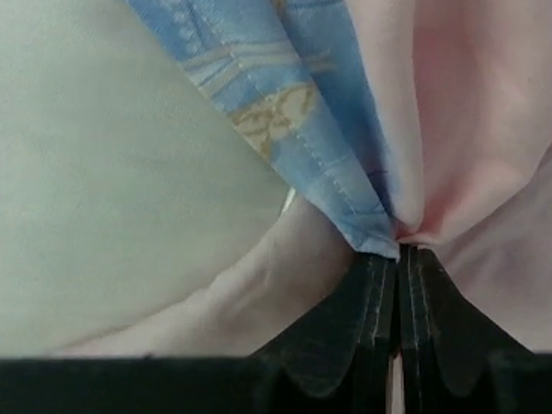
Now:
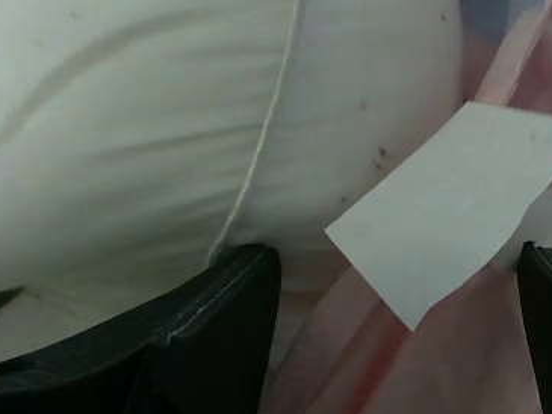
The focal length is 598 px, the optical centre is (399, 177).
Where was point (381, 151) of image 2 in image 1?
moved
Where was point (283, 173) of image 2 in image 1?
moved
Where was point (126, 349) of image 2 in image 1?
on the gripper
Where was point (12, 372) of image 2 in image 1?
on the gripper
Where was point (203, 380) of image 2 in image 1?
on the gripper
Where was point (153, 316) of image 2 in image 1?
on the gripper
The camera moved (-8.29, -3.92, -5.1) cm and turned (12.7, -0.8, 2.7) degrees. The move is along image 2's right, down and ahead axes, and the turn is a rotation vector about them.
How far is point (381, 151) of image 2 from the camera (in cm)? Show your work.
Same point in image 1: it moved, so can't triangulate
Depth by eye ≈ 14.9 cm
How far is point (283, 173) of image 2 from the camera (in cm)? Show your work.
Same point in image 1: it moved, so can't triangulate
Depth by eye ≈ 13.6 cm
